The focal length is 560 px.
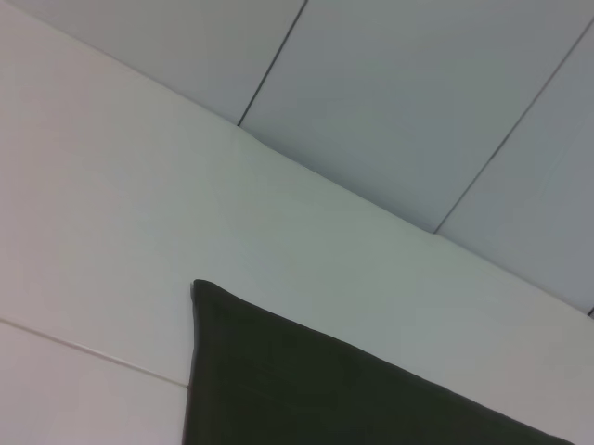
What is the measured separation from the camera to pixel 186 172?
0.599 m

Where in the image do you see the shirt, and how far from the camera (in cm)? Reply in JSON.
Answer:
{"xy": [305, 389], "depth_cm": 38.1}

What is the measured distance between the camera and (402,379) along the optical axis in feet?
1.535

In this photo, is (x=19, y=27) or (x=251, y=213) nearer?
(x=251, y=213)

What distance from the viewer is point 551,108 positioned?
0.907 meters

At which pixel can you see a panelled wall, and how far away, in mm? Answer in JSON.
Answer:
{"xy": [417, 92], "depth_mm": 866}

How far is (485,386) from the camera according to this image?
555 mm

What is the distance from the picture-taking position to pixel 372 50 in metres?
0.830

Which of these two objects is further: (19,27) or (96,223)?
(19,27)

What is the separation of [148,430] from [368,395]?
18.9 centimetres

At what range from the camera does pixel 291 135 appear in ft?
2.863

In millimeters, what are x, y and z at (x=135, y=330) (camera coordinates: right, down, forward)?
(-92, 62, 339)

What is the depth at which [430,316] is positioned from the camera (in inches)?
24.82

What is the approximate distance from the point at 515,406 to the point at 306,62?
533mm

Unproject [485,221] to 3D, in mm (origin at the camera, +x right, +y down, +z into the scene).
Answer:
(337, -9, 983)

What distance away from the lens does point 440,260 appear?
0.854m

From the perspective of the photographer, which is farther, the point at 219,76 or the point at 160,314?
the point at 219,76

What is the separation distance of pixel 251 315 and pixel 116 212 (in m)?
0.134

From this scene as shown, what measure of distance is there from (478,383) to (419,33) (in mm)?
514
